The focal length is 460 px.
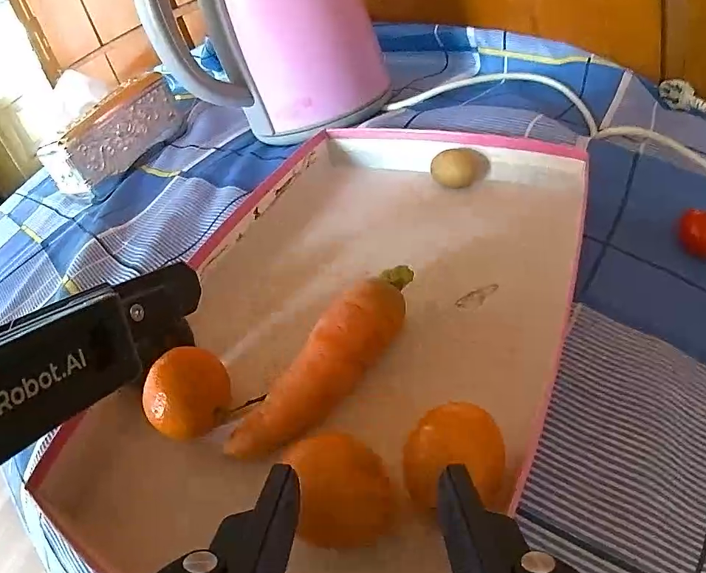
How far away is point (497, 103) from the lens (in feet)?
1.138

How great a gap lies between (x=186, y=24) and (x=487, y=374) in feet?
2.705

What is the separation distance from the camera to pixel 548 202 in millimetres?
251

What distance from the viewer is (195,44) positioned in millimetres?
729

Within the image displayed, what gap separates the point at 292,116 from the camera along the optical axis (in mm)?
378

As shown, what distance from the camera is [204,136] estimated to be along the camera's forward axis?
500 millimetres

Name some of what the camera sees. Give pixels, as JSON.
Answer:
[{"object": "pink-rimmed tray", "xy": [555, 312]}]

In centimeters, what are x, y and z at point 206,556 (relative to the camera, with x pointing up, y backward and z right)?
(-4.9, -7.1, -2.8)

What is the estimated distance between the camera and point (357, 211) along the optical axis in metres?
0.285

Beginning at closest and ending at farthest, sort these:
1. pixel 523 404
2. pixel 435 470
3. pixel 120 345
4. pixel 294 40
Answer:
pixel 120 345, pixel 435 470, pixel 523 404, pixel 294 40

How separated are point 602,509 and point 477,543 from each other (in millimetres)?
88

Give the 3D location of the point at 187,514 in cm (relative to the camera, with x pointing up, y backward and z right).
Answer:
(-9.2, -16.2, -7.0)

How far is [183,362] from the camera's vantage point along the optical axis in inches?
6.95

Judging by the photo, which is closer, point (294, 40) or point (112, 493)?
point (112, 493)

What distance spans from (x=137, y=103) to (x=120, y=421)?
442 mm

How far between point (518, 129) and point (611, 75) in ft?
0.527

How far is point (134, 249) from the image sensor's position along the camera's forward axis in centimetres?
34.2

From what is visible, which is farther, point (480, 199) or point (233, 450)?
point (480, 199)
